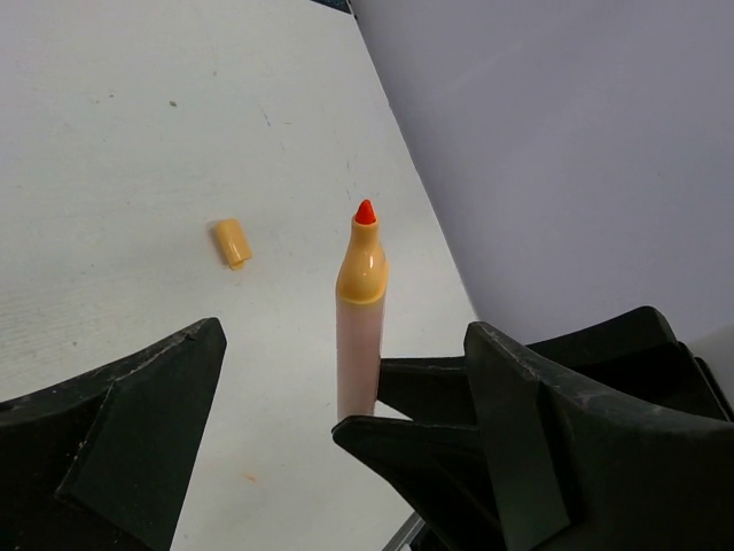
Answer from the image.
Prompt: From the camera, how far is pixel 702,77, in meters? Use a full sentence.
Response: From where the picture was taken, pixel 702,77 is about 0.530 m away.

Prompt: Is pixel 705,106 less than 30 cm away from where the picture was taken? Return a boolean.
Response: false

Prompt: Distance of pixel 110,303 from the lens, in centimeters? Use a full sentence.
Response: The distance between the lens and pixel 110,303 is 33.1 cm.

